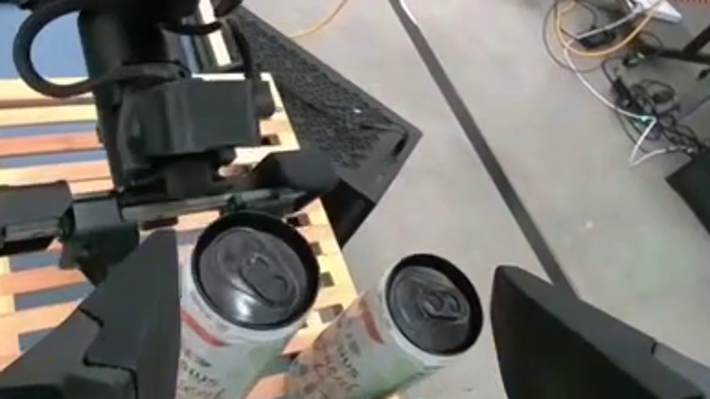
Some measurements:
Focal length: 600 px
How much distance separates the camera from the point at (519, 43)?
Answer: 2671 mm.
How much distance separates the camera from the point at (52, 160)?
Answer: 443 mm.
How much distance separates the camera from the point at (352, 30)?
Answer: 2269 mm.
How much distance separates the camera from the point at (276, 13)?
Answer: 2150 mm.
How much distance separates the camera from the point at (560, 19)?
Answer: 2939 mm.
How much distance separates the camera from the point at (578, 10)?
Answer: 3058 mm.
